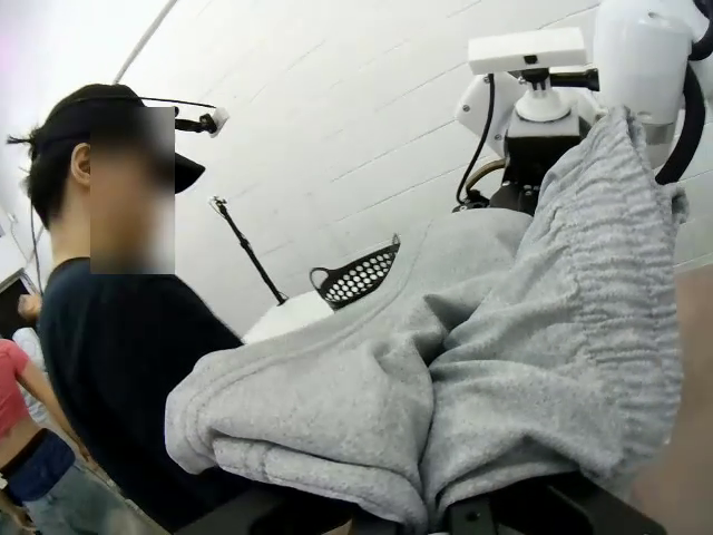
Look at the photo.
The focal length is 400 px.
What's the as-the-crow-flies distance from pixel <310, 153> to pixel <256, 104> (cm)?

35.2

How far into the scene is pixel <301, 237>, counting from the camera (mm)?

2025

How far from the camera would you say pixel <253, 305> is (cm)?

244.0

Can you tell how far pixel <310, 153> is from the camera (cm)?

176.6

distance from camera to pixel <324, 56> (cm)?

150.6

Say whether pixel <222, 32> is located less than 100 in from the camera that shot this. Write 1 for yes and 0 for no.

1

